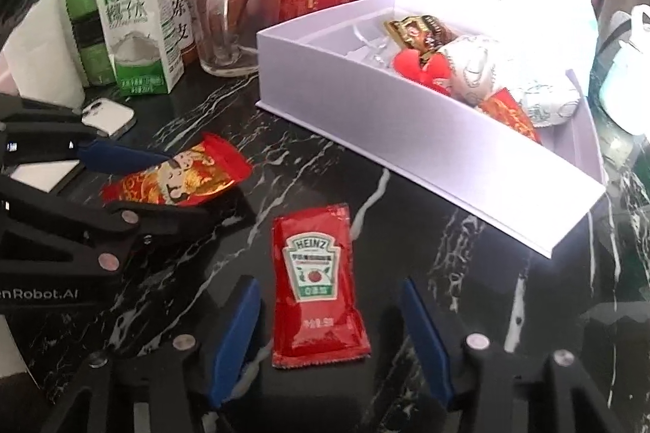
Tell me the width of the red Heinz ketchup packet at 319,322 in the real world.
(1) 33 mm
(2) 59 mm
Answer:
1
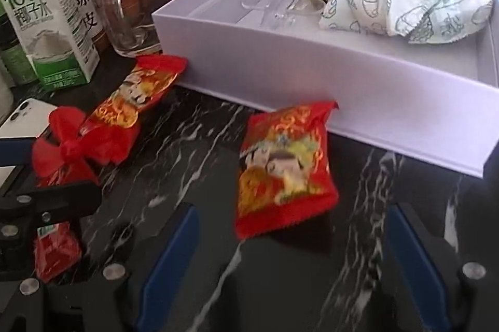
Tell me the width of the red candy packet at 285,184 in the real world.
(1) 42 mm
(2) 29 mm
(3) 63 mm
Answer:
1
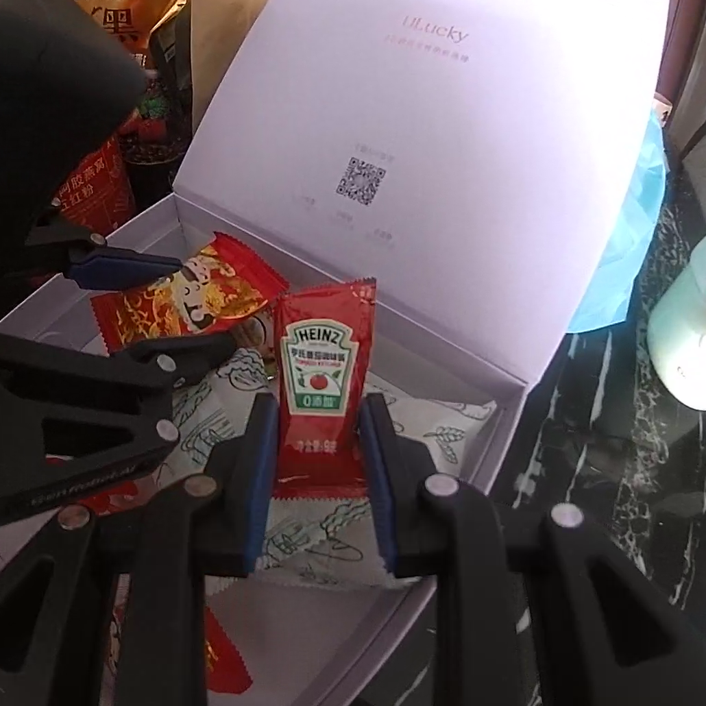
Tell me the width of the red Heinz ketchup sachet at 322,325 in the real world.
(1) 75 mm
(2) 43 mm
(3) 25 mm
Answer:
3
